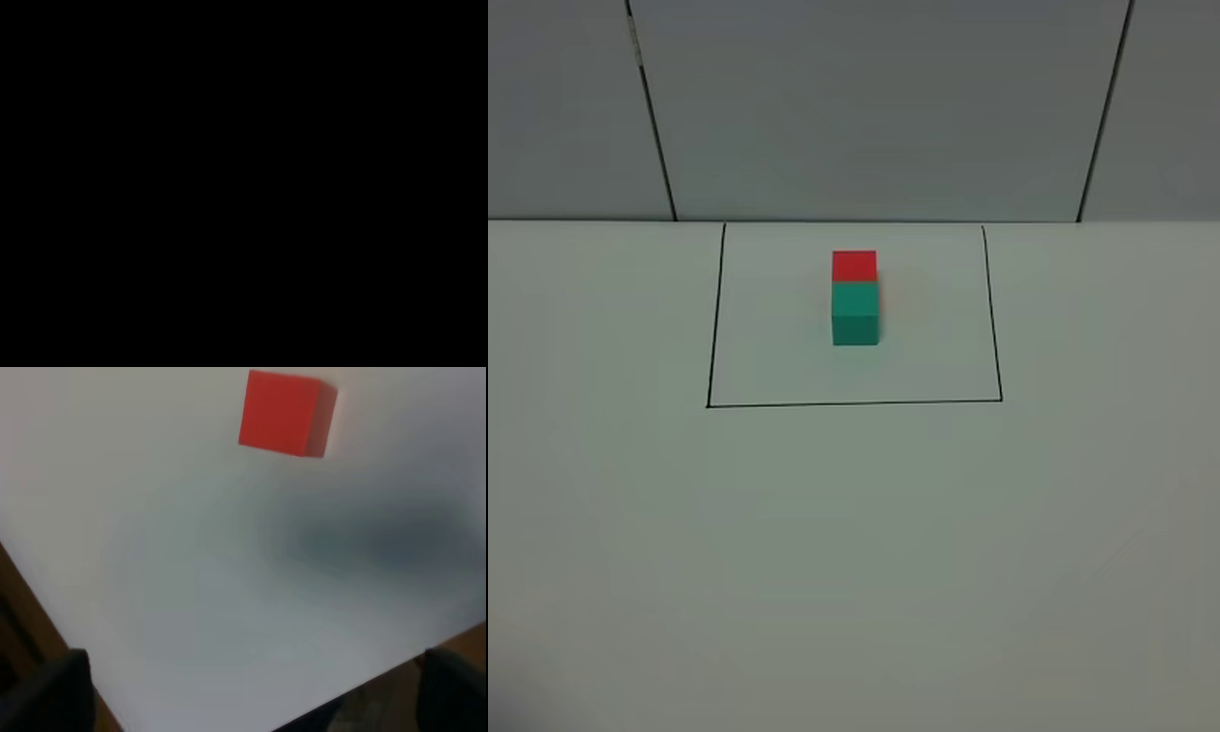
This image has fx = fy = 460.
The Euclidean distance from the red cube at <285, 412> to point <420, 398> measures 7.0 cm.
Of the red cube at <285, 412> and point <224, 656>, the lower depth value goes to the red cube at <285, 412>.
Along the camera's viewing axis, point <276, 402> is 23.2 cm out.
